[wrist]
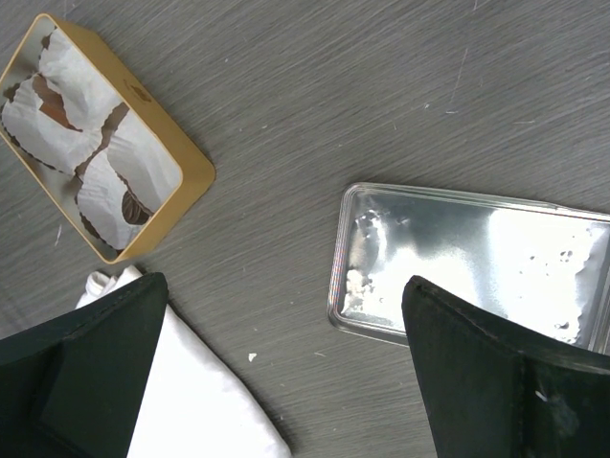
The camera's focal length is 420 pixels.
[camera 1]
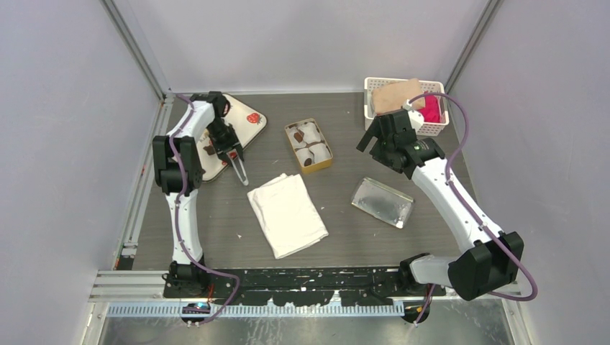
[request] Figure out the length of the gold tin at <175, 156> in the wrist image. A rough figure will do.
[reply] roughly 21 cm
